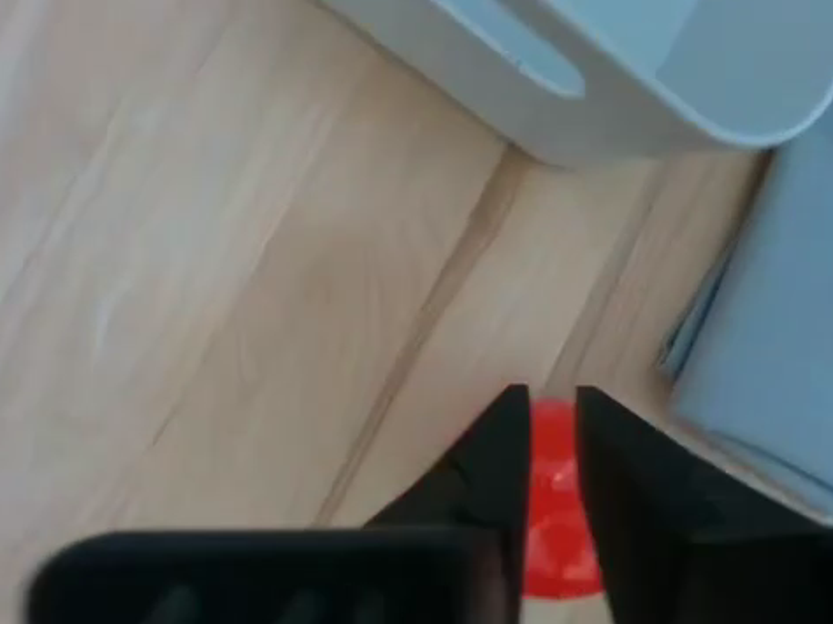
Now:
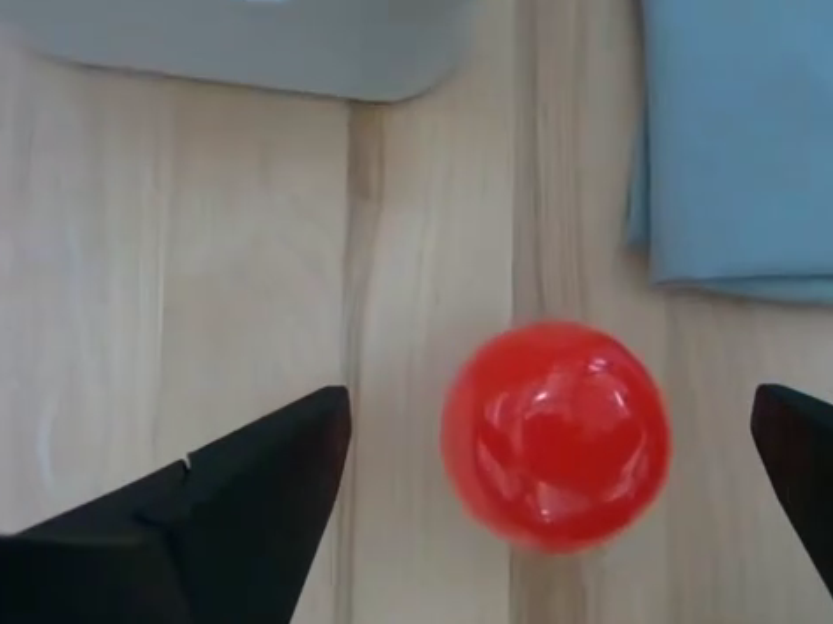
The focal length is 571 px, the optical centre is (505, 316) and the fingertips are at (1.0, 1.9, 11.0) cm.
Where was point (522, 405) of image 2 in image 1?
[546, 477]
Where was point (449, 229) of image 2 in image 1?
[533, 286]
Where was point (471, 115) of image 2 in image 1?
[593, 204]
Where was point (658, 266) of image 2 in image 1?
[678, 396]
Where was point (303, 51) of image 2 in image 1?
[503, 95]
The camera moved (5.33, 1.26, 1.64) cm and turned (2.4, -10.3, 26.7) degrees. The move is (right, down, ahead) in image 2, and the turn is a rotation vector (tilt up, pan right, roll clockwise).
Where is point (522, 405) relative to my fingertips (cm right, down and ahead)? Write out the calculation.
Same point in image 1: (546, 477)
Lens distortion: small
Without the rotation = (546, 477) rotated by (-2.4, 10.3, -26.7) degrees = (728, 448)
Disparity in x = 728 - 522 = 206 px
Pixels from centre = 728 - 505 = 223 px
Depth = (focal length × move right - pixels from centre × move ahead) / disparity = (571 × 5.33 - 223 × 1.64) / 206 = (3043.43 - 365.72) / 206 = 2677.71 / 206 = 13.0 cm
Right of the camera = (x - centre x) × depth / focal length = (522 - 505) × 13.0 / 571 = 0.4 cm
Down from the camera = (y - centre y) × depth / focal length = (405 - 316) × 13.0 / 571 = 2.0 cm
Offset = (right, down, depth) - fingertips = (0.4, 2.0, 13.0) - (1.0, 1.9, 11.0) = (-0.6, 0.1, 2.0) cm
Would closing now pinch that exact spot? no
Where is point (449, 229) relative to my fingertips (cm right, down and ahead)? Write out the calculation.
Same point in image 1: (533, 286)
Lens distortion: small
Without the rotation = (533, 286) rotated by (-2.4, 10.3, -26.7) degrees = (623, 275)
Disparity in x = 623 - 449 = 174 px
Pixels from centre = 623 - 505 = 118 px
Depth = (focal length × move right - pixels from centre × move ahead) / disparity = (571 × 5.33 - 118 × 1.64) / 174 = (3043.43 - 193.52) / 174 = 2849.91 / 174 = 16.4 cm
Right of the camera = (x - centre x) × depth / focal length = (449 - 505) × 16.4 / 571 = -1.6 cm
Down from the camera = (y - centre y) × depth / focal length = (229 - 316) × 16.4 / 571 = -2.5 cm
Offset = (right, down, depth) - fingertips = (-1.6, -2.5, 16.4) - (1.0, 1.9, 11.0) = (-2.6, -4.4, 5.4) cm
Would closing now pinch that exact spot? no
